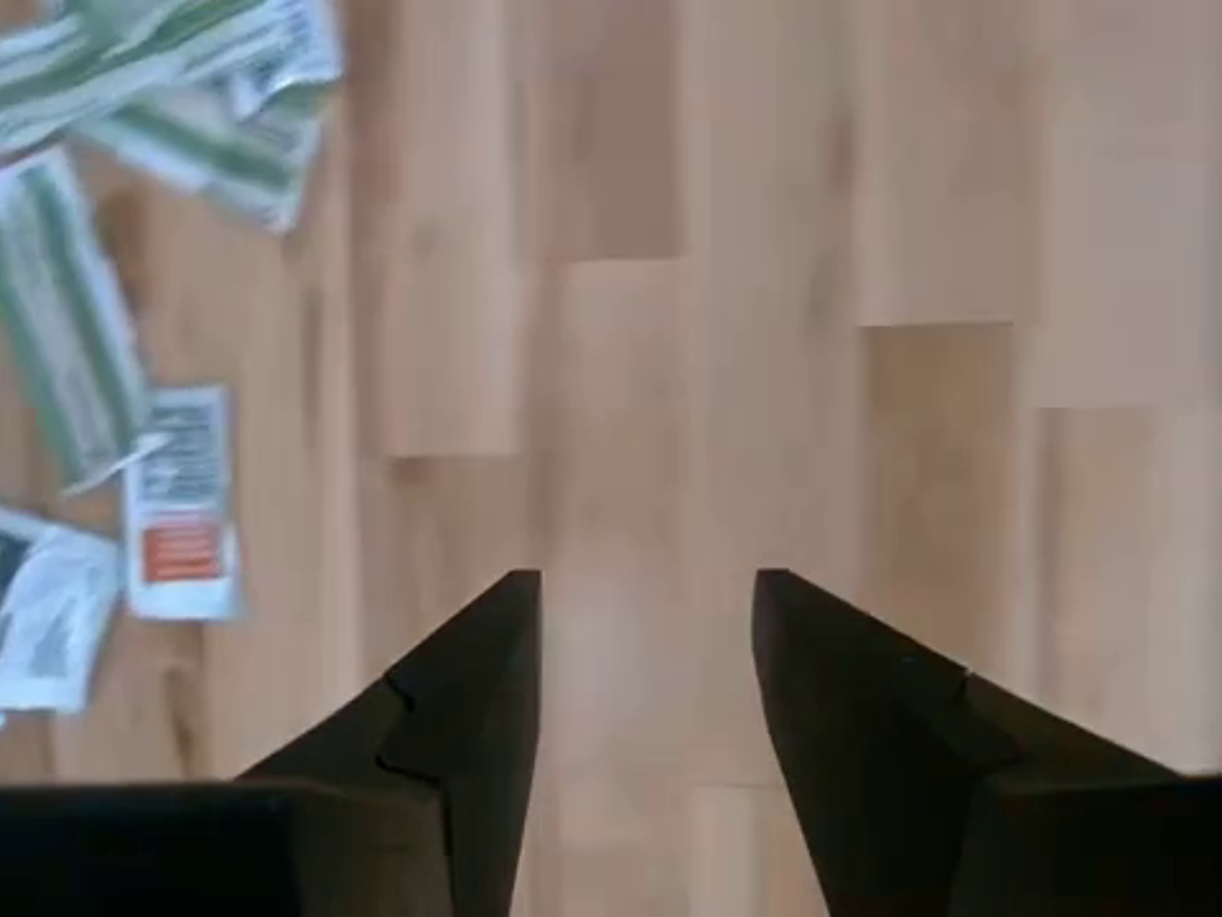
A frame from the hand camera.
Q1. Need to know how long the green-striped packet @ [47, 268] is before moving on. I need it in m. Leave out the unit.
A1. 0.086

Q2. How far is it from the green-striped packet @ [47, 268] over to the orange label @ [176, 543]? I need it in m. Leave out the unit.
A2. 0.082

